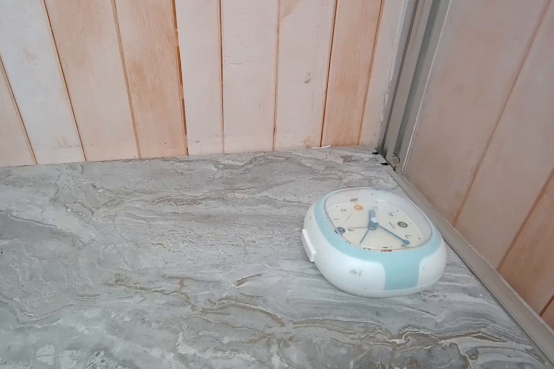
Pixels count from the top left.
required jaw opening for the clock = 0.10 meters
the clock depth from viewpoint = 0.25 meters
